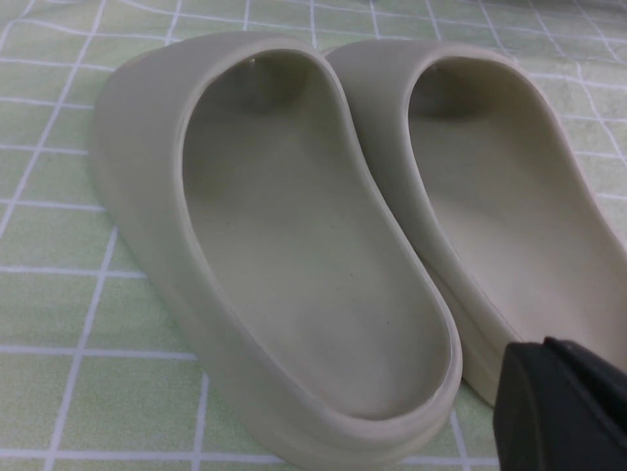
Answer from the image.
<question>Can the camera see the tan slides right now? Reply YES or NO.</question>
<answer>YES</answer>
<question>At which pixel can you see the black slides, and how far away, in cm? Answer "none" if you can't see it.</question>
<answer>none</answer>
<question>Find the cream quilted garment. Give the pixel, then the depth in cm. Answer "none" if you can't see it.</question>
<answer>none</answer>
